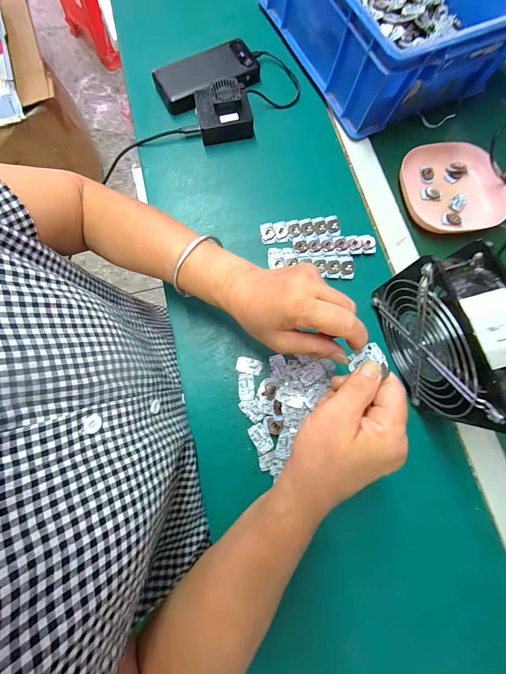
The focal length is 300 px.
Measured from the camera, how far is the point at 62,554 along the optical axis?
0.633ft

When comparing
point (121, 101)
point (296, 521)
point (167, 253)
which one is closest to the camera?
point (296, 521)

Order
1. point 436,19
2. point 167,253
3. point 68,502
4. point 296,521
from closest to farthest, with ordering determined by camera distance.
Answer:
point 68,502 → point 296,521 → point 167,253 → point 436,19

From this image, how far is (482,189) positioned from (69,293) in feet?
1.764

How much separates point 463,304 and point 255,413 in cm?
23.6

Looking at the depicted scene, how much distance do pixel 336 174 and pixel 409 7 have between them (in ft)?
0.895

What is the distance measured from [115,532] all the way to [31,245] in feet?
0.722

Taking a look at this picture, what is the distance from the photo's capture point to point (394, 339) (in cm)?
35.2

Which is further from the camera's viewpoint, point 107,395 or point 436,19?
point 436,19

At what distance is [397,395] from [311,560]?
274mm

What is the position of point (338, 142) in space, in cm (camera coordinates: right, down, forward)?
(13.1, -30.1, 42.5)

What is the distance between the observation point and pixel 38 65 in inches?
30.54

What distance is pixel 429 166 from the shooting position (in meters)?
0.421

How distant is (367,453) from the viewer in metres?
0.219

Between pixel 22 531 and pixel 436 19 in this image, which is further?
pixel 436 19

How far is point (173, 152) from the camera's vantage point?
41.3cm

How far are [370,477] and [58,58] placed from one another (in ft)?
6.182

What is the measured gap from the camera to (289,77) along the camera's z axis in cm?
42.9

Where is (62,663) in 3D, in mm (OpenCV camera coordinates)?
(-98, 162, 181)

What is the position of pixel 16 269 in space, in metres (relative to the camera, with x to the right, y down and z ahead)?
(-0.165, -0.050, 0.203)

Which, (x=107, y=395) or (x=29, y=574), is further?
(x=107, y=395)

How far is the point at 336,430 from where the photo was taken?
0.721ft

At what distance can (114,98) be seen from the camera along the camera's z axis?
117.1cm
